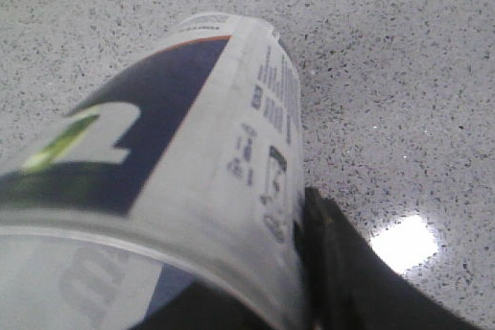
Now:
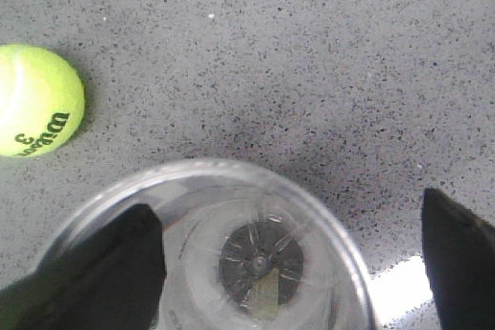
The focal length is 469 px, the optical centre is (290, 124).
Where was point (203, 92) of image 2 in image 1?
out of view
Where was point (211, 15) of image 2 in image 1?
out of view
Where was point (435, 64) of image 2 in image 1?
out of view
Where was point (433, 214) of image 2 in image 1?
on the gripper
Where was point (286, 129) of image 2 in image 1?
out of view
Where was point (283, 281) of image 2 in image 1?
hidden
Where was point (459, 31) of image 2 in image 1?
out of view
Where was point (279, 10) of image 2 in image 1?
out of view
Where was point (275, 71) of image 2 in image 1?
out of view
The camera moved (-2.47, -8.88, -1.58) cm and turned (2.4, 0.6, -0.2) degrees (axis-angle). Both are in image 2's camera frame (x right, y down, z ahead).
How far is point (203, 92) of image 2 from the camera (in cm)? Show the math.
Match in image 1: out of view, so can't triangulate
Depth by eye ≈ 32.0 cm
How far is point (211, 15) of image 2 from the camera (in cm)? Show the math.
Match in image 1: out of view, so can't triangulate
Depth by eye ≈ 33.2 cm
